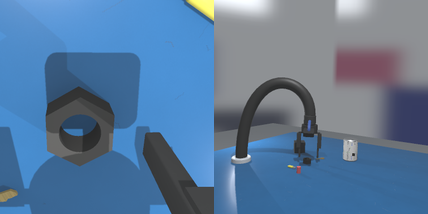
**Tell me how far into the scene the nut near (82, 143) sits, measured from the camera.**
16.0 cm.

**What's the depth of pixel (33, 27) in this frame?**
14.2 cm.

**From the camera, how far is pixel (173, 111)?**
17.4 cm.

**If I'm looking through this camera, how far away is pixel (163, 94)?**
16.8 cm.

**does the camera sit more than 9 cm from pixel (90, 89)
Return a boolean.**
True

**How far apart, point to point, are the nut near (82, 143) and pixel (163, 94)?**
5.9 cm.

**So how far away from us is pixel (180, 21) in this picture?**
15.3 cm.

